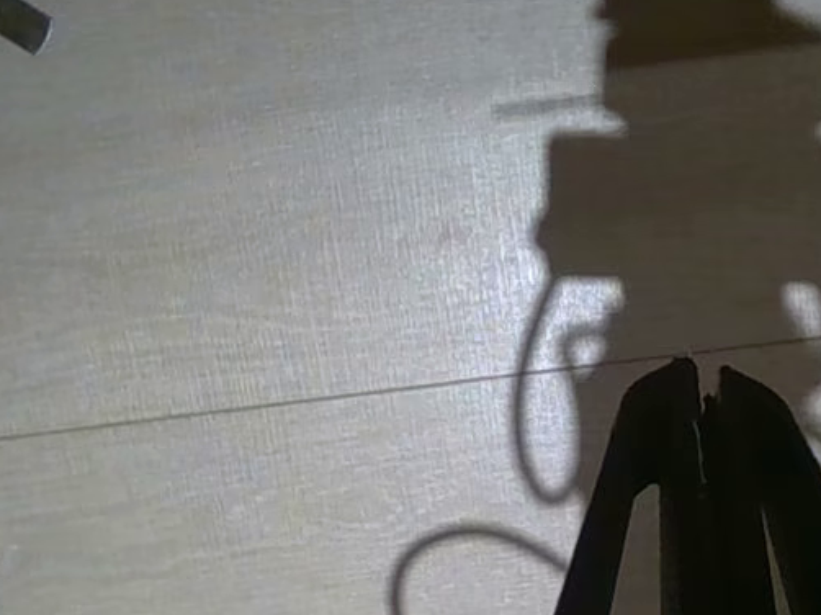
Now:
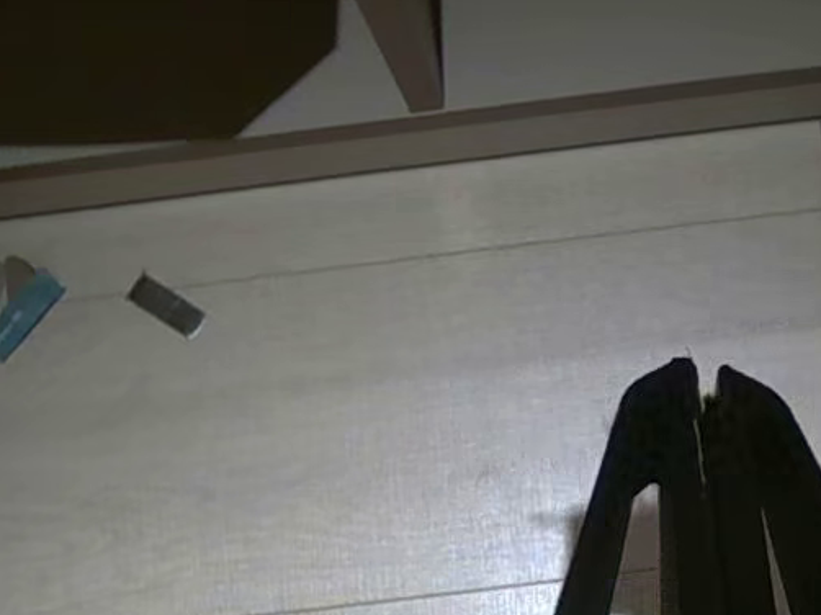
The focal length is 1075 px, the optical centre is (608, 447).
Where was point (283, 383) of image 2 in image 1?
[171, 118]
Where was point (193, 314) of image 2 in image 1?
[35, 20]
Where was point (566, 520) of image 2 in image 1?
[553, 296]
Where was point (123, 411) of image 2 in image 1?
out of view
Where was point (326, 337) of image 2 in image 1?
[220, 51]
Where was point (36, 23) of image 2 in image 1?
out of view
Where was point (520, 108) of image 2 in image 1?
out of view
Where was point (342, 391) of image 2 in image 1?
[251, 128]
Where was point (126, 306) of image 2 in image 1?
out of view
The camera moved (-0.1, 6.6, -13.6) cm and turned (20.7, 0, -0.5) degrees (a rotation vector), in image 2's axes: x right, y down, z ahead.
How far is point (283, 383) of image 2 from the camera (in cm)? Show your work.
Match in image 1: (171, 118)
Lens distortion: small
Without the rotation = (171, 118) rotated by (-20.7, 0, 0.5) degrees = (191, 513)
Parallax in y = 513 - 383 = 130 px
Pixels from centre = 513 - 447 = 66 px
Depth = (focal length * move down - pixels from centre * move ahead) / parallax = (1075 * 6.6 - 66 * (-13.6)) / 130 = (7095 - (-897.6)) / 130 = 7992.6 / 130 = 61.5 cm
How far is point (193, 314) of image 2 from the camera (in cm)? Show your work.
Match in image 1: (35, 20)
Lens distortion: small
Without the rotation = (35, 20) rotated by (-20.7, 0, 0.5) degrees = (78, 424)
Parallax in x = 78 - 193 = -115 px
Pixels from centre = 78 - 608 = -530 px
Depth = (focal length * move right - pixels from centre * move ahead) / parallax = (1075 * (-0.1) - (-530) * (-13.6)) / (-115) = (-107.5 - 7208) / (-115) = -7315.5 / (-115) = 63.6 cm
